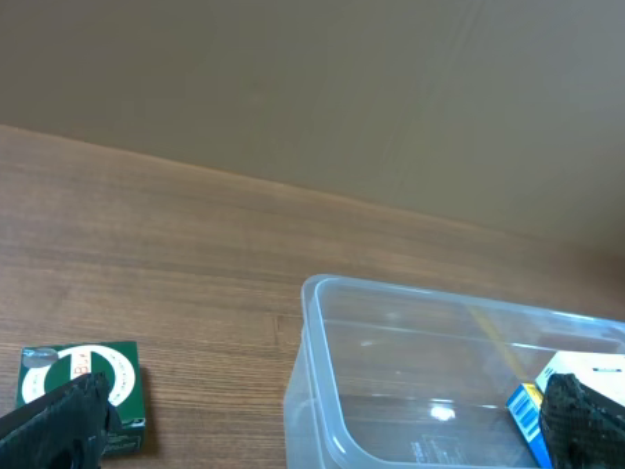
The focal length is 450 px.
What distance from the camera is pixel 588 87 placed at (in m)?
0.579

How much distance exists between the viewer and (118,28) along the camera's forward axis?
493mm

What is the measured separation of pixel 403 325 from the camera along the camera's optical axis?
30.7 centimetres

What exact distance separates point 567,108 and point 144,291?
0.575 meters

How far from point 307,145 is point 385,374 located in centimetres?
34.2

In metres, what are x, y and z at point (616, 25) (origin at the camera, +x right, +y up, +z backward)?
(0.376, 0.259, -0.538)

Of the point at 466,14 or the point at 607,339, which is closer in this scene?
the point at 607,339

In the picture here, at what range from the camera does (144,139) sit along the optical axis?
564 mm

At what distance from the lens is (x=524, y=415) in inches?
13.24

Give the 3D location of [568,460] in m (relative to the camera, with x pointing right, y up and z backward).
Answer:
(0.049, -0.043, -0.083)

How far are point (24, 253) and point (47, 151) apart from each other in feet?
0.645

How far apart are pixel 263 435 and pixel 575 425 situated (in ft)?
0.775

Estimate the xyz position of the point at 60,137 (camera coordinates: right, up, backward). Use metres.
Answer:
(-0.305, 0.117, -0.552)

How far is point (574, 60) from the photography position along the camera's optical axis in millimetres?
557

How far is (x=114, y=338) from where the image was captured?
31.8 centimetres

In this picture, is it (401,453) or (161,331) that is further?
(161,331)

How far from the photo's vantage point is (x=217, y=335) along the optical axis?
13.65 inches

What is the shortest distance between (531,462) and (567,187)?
1.555ft

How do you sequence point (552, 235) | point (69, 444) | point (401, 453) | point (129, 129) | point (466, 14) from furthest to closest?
point (552, 235)
point (129, 129)
point (466, 14)
point (401, 453)
point (69, 444)

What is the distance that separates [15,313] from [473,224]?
59.1cm

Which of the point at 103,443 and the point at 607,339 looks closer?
the point at 103,443

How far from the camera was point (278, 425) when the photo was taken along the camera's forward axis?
0.960ft

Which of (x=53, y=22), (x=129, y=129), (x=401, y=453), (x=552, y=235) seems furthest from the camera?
(x=552, y=235)
